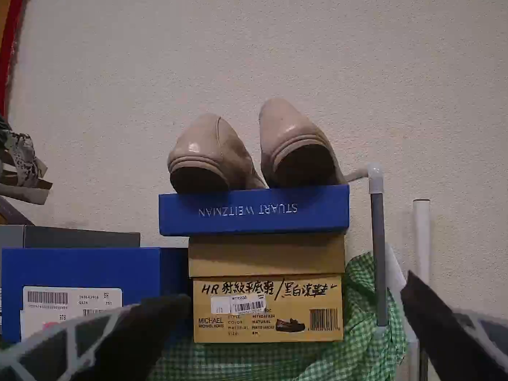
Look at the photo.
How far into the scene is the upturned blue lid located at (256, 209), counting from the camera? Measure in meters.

about 0.296 m

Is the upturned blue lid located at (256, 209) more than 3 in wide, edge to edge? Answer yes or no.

no

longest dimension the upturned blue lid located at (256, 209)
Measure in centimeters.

about 16.7 cm

